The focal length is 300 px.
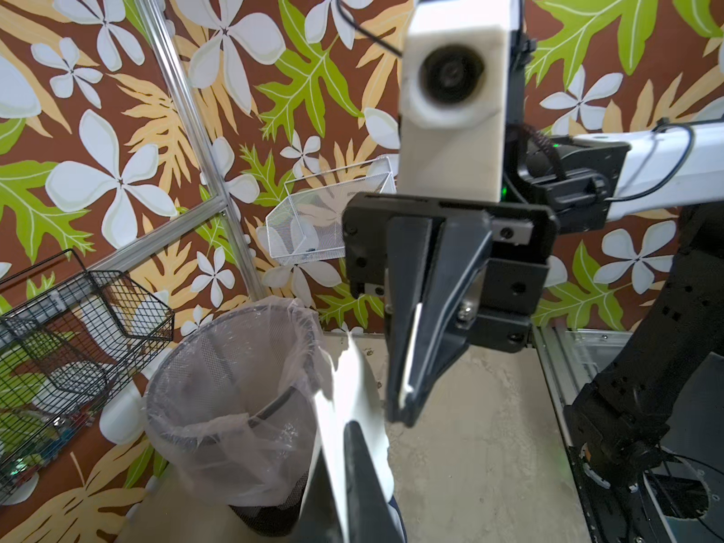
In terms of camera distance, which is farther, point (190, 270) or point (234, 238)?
point (234, 238)

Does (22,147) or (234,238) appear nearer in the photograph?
(22,147)

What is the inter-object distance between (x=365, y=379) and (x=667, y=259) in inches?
28.98

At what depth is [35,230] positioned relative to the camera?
41.8 cm

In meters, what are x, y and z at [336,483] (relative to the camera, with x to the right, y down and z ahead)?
(-0.006, 0.045, 0.069)

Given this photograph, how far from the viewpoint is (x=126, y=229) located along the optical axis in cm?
54.9

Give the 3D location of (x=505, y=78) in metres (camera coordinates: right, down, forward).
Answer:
(0.049, -0.063, 0.109)

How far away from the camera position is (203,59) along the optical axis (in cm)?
62.3

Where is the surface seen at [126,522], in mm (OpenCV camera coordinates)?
(-438, 437, 539)

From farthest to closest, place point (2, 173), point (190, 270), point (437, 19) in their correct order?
point (190, 270), point (2, 173), point (437, 19)

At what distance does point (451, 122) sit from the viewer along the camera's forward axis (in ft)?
0.392

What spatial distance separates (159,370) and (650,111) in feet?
2.698

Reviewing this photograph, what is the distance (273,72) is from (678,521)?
0.911 m

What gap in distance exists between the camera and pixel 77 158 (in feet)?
1.542

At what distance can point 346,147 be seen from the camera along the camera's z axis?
0.634 metres

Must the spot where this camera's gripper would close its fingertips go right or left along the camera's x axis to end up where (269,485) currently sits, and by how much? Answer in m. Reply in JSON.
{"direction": "left", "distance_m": 0.105}

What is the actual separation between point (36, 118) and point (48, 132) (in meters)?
0.020

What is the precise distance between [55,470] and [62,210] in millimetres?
378

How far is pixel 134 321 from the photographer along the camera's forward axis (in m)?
0.560

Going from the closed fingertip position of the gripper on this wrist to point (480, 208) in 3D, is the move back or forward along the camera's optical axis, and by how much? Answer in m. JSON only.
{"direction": "forward", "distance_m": 0.056}

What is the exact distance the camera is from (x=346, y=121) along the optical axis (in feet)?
1.993

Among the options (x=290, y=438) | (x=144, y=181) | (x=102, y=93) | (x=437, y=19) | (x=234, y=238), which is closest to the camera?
(x=437, y=19)

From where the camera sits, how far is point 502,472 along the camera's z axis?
1.654ft

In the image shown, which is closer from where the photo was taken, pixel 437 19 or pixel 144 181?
pixel 437 19

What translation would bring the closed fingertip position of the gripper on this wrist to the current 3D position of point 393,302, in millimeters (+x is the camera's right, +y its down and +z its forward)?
(18, -38, 22)

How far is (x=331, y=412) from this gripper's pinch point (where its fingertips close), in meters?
0.010

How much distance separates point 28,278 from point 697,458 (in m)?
1.004
